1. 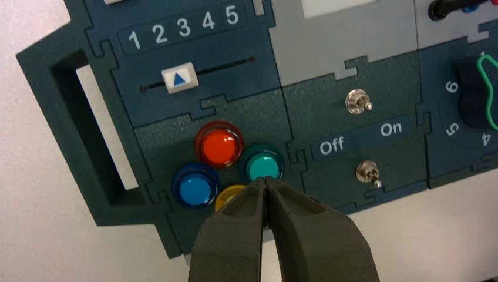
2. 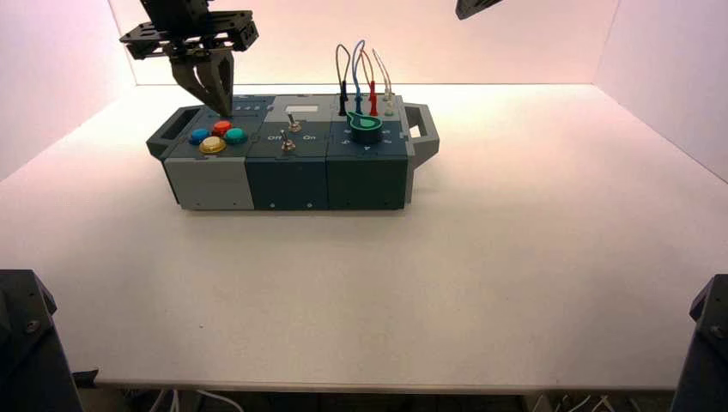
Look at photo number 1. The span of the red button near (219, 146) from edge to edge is 0.03 meters.
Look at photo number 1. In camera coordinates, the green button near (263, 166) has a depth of 0.17 meters.
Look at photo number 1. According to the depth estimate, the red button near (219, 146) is 0.16 meters from the camera.
